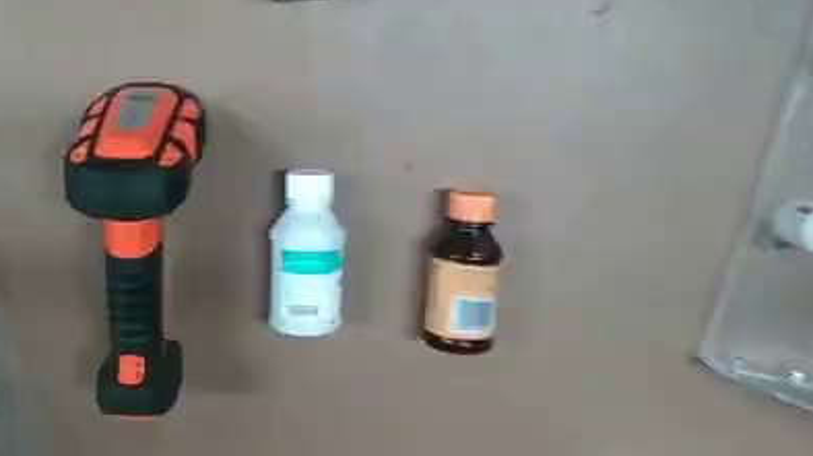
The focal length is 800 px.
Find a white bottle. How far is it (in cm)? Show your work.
Pixel: (306, 236)
Endpoints: (308, 170), (308, 335)
Size in pixels = 335 - 170 = 165 px
Real size ≈ 10.0 cm
Distance from the camera = focal length · real size / size in pixels = 800 · 10.0 / 165 = 48.5 cm
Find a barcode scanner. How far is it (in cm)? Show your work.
Pixel: (141, 139)
Endpoints: (109, 412), (141, 84)
Size in pixels = √((141 - 109)² + (412 - 84)²) = 330 px
Real size ≈ 19.7 cm
Distance from the camera = focal length · real size / size in pixels = 800 · 19.7 / 330 = 47.8 cm
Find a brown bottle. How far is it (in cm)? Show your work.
Pixel: (457, 324)
Endpoints: (456, 351), (473, 193)
Size in pixels = √((473 - 456)² + (351 - 193)²) = 159 px
Real size ≈ 9.7 cm
Distance from the camera = focal length · real size / size in pixels = 800 · 9.7 / 159 = 48.8 cm
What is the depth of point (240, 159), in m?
0.509
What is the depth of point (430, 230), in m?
0.516
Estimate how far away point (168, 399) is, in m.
0.477
